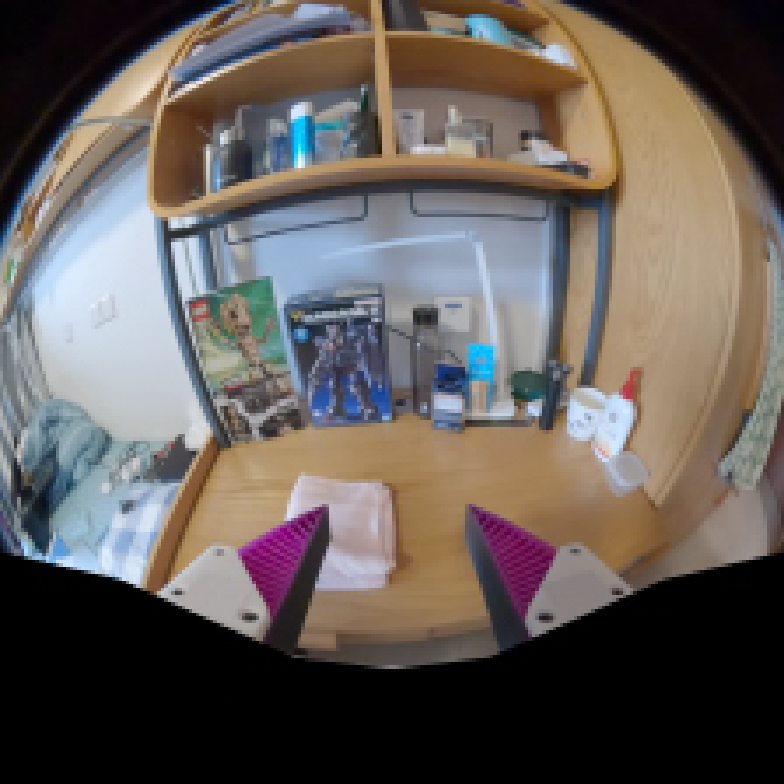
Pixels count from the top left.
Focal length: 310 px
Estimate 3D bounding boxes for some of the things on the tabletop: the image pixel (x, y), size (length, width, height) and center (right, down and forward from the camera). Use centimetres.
1. pink folded towel: [362, 519]; [19.2, 17.4, 5.6]; [-8.4, 22.3, 45.0] cm

